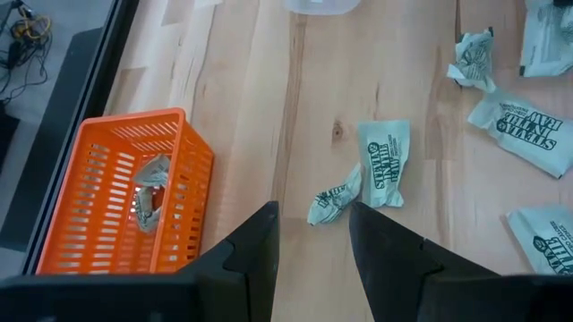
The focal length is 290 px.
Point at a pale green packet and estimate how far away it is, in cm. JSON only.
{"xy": [382, 135], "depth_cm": 20.1}
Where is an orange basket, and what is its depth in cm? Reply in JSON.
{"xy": [98, 244], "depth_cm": 24.6}
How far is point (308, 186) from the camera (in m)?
0.216
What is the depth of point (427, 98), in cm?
20.2
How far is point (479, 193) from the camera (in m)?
0.174
